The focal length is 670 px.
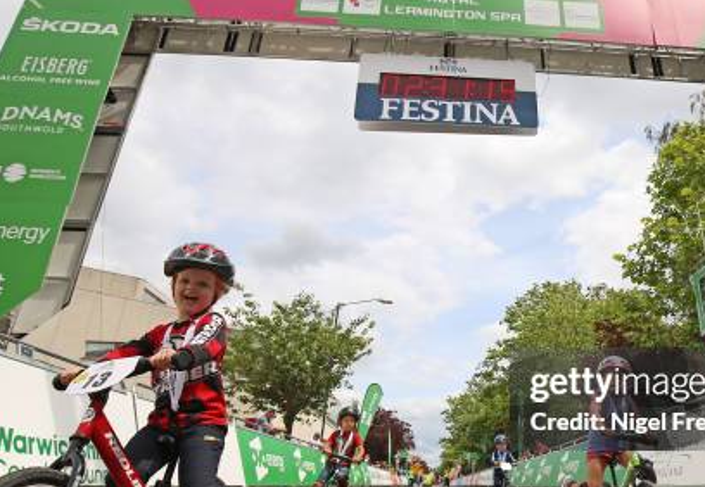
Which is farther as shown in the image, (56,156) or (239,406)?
(239,406)

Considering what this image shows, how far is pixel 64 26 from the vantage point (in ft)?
42.1

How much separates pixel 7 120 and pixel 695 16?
499 inches

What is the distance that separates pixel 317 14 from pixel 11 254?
264 inches

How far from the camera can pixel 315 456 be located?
2178cm

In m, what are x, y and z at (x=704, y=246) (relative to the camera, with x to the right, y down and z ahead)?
(12.29, 0.08, 22.47)

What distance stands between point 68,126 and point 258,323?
2238 centimetres

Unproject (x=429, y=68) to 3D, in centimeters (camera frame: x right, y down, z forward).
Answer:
(144, -323, 1250)

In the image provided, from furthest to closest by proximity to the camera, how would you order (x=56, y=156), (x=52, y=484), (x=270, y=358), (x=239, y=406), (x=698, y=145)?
(x=239, y=406), (x=270, y=358), (x=698, y=145), (x=56, y=156), (x=52, y=484)

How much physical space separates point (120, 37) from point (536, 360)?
3655 centimetres

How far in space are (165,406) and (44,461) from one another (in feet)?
15.4

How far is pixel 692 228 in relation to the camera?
22890mm

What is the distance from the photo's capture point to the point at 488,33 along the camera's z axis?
1259 cm

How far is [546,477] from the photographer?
26260 mm

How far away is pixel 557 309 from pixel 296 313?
68.3 ft

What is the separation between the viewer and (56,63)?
490 inches

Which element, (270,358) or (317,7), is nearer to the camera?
(317,7)

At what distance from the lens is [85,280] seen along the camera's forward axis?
143 feet

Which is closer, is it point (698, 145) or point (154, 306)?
point (698, 145)

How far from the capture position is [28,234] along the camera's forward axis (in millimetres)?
11107

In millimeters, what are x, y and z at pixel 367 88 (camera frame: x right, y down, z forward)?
(291, -2798, 12393)

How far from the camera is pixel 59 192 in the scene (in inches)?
451

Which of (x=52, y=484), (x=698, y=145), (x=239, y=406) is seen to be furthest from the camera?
(x=239, y=406)
